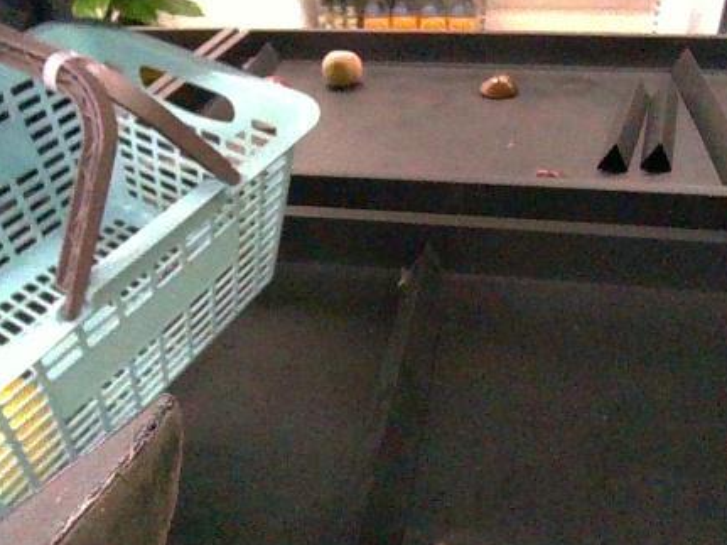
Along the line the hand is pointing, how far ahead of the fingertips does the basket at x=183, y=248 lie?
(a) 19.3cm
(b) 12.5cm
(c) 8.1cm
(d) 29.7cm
(d)
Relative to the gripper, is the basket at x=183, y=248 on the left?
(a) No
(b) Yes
(b)
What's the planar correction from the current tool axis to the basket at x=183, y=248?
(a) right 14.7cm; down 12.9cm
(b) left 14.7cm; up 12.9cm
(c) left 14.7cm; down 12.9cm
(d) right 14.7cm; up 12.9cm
(c)
